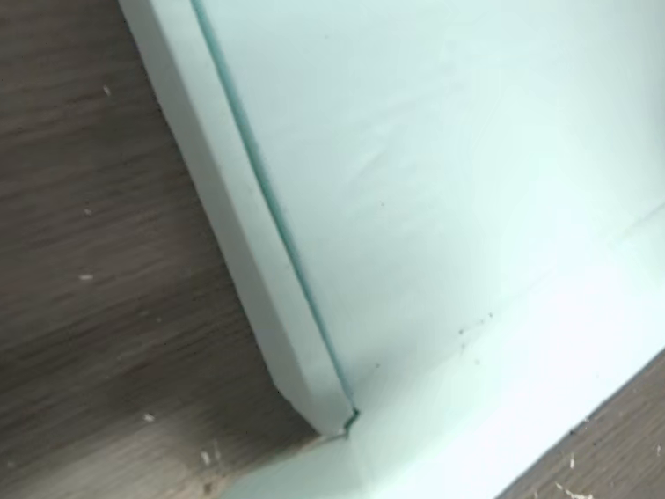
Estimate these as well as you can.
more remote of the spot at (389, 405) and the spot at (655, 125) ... spot at (655, 125)
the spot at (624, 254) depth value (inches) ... 5.8
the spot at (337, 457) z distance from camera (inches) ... 4.5
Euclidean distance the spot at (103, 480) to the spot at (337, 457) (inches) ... 2.4
